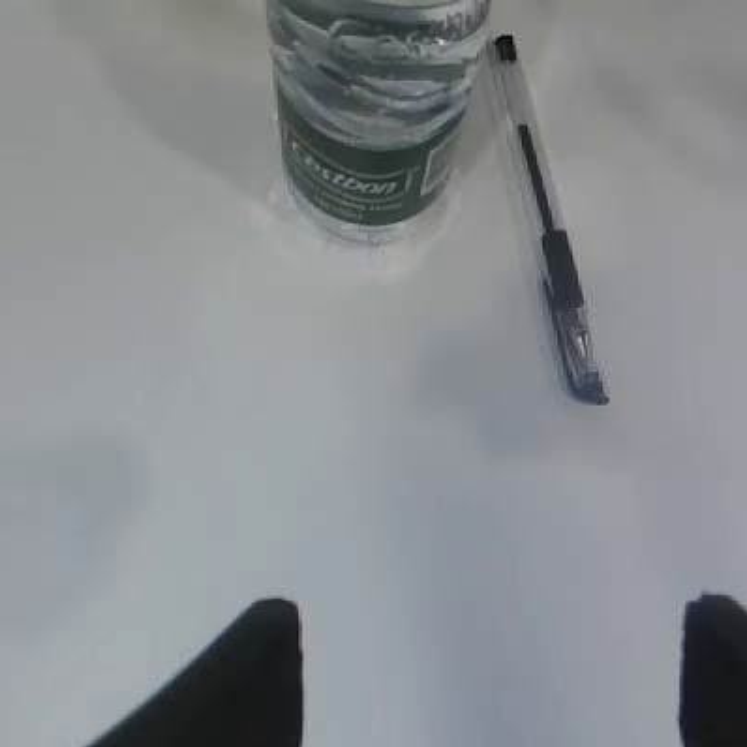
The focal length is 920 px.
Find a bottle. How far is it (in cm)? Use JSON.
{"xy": [374, 76], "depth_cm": 24.1}
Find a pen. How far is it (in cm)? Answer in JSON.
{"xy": [562, 286], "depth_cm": 34.5}
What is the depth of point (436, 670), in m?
0.315
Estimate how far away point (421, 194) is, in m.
0.306
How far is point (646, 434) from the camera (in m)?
0.344
